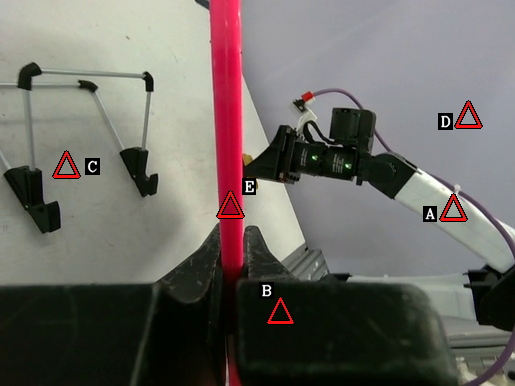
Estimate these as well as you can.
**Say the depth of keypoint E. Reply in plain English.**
I'd say 8.3 cm.

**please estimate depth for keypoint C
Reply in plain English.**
I'd say 37.1 cm.

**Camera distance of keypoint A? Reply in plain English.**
It's 45.8 cm away.

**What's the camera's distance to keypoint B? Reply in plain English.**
Roughly 3.3 cm from the viewpoint.

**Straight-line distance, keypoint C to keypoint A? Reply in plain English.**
roughly 52.6 cm

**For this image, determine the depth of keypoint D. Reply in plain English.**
It's about 68.1 cm away.

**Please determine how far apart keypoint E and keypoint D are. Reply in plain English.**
My estimate is 78.7 cm.

